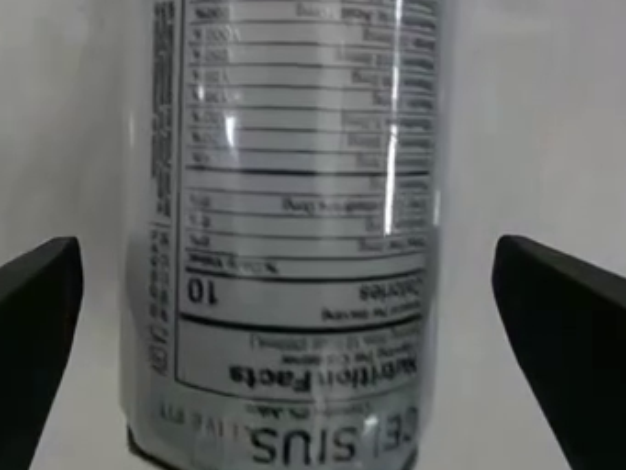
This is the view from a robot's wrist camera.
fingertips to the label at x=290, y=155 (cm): 3
